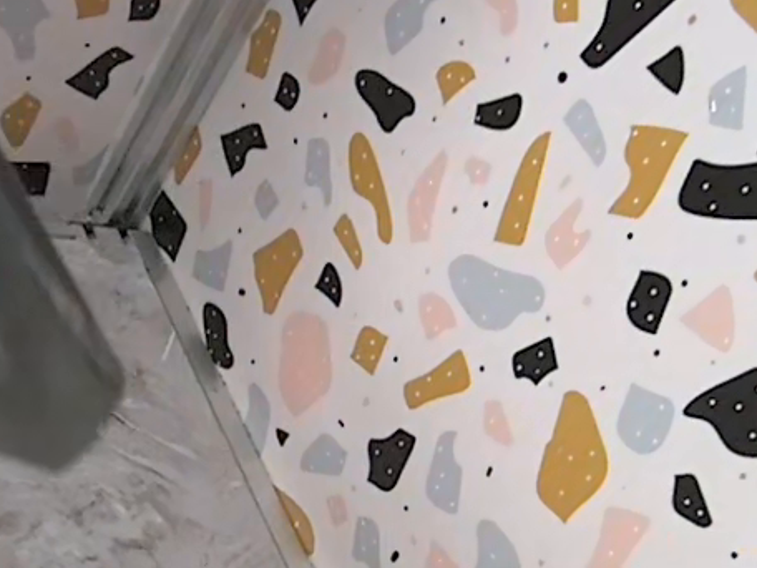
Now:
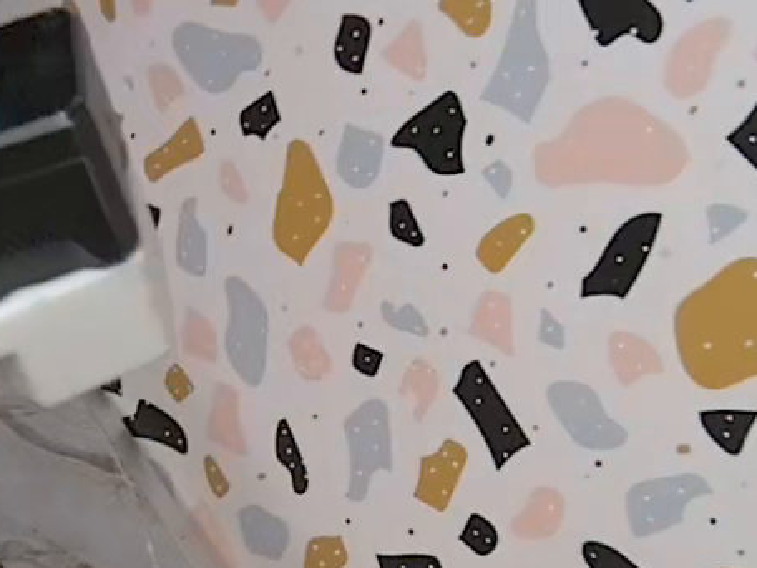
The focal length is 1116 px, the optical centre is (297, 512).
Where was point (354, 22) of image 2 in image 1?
[653, 279]
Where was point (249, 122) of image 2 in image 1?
[523, 364]
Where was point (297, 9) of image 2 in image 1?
[590, 257]
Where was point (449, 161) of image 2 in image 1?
[750, 442]
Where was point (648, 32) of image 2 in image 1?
out of view
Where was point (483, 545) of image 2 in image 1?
out of view
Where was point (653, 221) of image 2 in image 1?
out of view
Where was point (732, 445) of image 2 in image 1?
out of view
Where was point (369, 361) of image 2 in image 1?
out of view
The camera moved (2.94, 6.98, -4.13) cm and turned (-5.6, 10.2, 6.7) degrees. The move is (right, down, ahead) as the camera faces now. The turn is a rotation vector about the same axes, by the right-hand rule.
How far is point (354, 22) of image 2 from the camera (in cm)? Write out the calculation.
Match in image 1: (653, 279)
Lens distortion: small, but non-square pixels can throw off triangulation
Estimated depth ≈ 59.6 cm
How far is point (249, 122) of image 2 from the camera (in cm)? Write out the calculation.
Match in image 1: (523, 364)
Lens distortion: small, but non-square pixels can throw off triangulation
Estimated depth ≈ 64.7 cm
